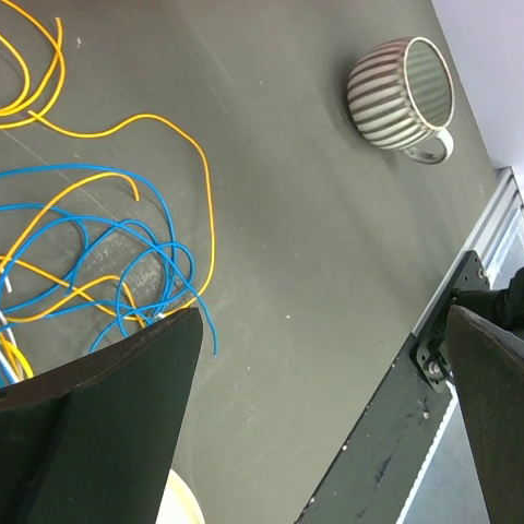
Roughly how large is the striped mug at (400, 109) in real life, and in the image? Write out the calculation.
True size ≈ 9.8 cm
Edges: (400, 39), (400, 150)
Size in the image = 150 - 39 = 111 px
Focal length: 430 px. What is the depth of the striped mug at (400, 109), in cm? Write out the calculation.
Distance from the camera = focal length × true size / size in the image = 430 × 9.8 / 111 = 38.0 cm
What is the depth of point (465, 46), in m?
0.605
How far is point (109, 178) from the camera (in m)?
0.266
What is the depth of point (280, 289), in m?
0.355
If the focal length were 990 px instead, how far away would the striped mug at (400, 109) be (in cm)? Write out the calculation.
Distance from the camera = focal length × true size / size in the image = 990 × 9.8 / 111 = 87.4 cm
